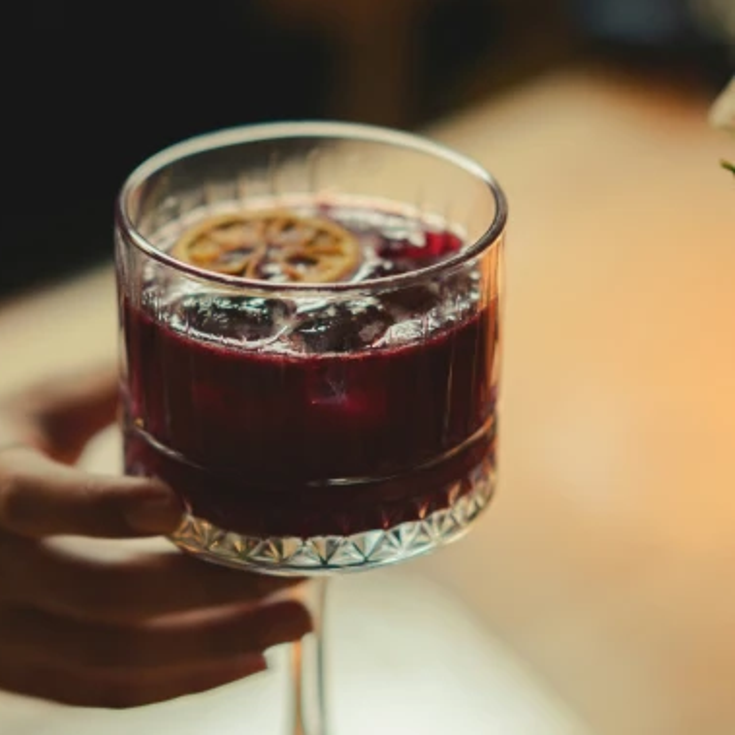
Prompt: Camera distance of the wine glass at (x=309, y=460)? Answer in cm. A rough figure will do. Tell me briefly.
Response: Estimated at 63 cm.

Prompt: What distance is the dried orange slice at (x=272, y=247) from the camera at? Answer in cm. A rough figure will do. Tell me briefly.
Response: 65 cm or so.

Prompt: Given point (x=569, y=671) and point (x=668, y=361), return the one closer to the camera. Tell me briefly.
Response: Should be point (x=569, y=671).

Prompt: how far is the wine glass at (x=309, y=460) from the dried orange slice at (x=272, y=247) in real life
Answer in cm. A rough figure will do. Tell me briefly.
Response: About 5 cm, straight-line.

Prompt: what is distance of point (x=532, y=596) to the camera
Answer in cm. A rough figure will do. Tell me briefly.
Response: Its depth is about 78 cm.

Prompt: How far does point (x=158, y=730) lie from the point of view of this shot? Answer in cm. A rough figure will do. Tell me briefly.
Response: The camera is 74 cm from point (x=158, y=730).

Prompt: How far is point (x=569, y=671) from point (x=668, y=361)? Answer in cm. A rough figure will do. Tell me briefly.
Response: It comes to 17 cm.

